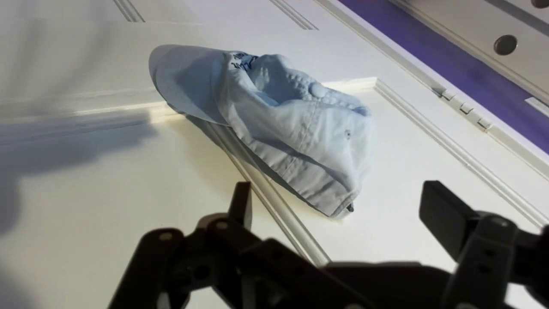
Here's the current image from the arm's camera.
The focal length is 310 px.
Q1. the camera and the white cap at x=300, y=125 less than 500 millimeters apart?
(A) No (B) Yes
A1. B

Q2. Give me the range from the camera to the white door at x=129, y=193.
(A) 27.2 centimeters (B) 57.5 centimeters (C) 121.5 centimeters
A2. A

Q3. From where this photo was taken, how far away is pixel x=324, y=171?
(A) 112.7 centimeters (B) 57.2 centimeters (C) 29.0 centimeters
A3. C

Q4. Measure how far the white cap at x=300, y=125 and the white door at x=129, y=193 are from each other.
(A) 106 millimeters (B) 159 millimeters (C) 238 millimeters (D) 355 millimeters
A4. B

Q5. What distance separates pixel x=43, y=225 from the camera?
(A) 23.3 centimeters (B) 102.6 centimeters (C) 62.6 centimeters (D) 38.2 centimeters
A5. A

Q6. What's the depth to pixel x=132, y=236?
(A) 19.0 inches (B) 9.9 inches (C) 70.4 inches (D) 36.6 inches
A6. B

